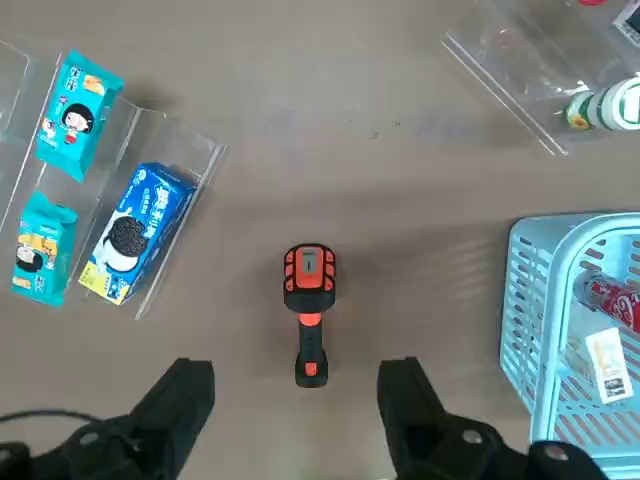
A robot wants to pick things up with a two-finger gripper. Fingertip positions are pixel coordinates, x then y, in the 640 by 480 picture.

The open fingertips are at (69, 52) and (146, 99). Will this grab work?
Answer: No

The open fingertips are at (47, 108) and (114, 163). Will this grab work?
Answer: Yes

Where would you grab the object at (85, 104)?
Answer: [[39, 123], [113, 166]]

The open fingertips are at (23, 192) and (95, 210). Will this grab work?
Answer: No

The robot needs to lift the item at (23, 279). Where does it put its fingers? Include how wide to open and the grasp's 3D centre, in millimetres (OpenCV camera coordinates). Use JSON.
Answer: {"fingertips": [[12, 261], [87, 276]], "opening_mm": 90, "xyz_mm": [-331, 30, 465]}

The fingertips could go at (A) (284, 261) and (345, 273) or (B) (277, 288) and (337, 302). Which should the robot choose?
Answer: B

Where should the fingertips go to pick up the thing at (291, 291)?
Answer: [[280, 284], [338, 290]]

